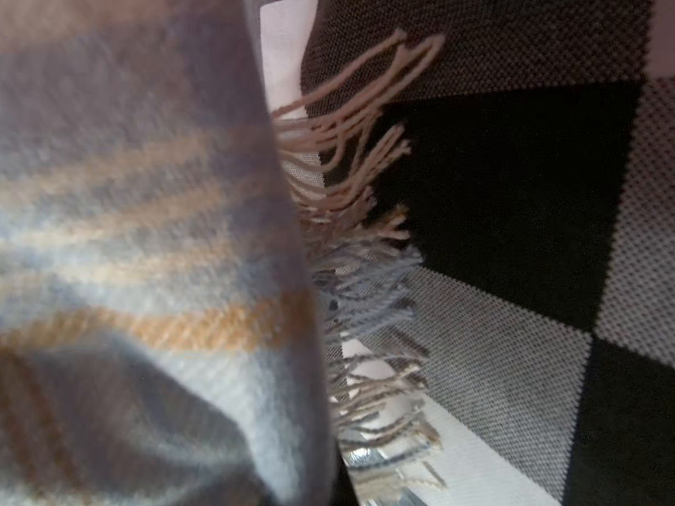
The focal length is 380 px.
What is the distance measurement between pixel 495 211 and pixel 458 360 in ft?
0.24

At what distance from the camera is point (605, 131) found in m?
0.12

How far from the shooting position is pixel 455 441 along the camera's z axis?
208 millimetres

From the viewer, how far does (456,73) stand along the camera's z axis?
150mm

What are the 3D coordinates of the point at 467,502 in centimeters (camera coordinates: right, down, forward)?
(6.7, 12.3, 21.2)

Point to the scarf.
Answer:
[33, 262]

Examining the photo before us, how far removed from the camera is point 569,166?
4.94 inches

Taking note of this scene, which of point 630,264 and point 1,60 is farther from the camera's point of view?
point 630,264

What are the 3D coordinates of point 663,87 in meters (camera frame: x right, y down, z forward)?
(0.081, -0.039, 0.101)

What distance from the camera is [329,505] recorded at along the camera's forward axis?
73 mm

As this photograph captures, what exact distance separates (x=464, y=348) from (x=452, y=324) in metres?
0.01

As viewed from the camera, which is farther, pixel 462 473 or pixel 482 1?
pixel 462 473

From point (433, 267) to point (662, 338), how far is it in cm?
8.7

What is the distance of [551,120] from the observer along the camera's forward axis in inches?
4.97

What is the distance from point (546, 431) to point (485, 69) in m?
0.13

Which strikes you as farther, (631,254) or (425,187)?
(425,187)

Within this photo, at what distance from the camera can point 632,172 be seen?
11.2cm

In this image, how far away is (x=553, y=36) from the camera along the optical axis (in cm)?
11.9
